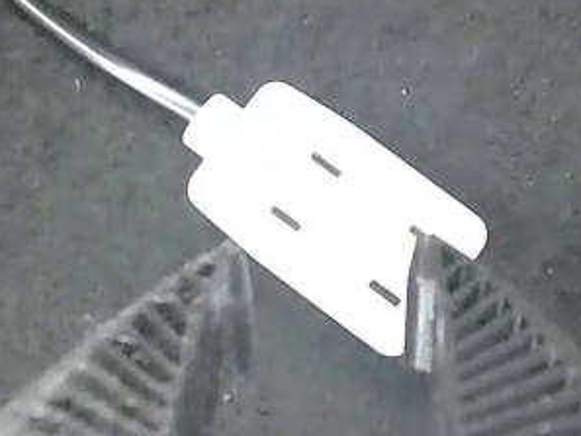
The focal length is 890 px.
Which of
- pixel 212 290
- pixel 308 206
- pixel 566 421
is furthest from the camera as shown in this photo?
pixel 308 206

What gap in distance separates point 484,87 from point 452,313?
7.5 cm

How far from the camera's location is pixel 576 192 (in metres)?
0.175

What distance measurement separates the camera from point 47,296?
17.5cm

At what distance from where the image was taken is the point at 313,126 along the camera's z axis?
16.1 cm

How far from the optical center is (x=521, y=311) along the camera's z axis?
0.114 m

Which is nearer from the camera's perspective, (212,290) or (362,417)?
(212,290)

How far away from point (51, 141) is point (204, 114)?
0.031m

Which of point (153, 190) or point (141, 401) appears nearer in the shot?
point (141, 401)

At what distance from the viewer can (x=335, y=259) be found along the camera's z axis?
0.514 ft

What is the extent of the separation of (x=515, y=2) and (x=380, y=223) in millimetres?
58

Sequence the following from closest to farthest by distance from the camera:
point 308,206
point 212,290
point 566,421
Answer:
point 566,421 → point 212,290 → point 308,206

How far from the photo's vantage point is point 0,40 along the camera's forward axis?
179 millimetres

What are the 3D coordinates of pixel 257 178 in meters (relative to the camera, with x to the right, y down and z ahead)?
(-0.006, -0.007, 0.160)

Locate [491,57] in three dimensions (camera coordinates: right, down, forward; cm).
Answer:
(4.1, -3.3, 17.7)

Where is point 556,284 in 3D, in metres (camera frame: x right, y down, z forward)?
(0.052, 0.013, 0.173)

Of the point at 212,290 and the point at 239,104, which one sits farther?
the point at 239,104

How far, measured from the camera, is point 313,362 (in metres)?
0.173

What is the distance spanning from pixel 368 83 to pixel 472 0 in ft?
0.090

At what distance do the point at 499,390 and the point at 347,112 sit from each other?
3.39 inches

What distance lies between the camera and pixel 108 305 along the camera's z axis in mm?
175

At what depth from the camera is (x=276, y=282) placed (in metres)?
0.172

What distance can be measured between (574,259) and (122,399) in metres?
0.105
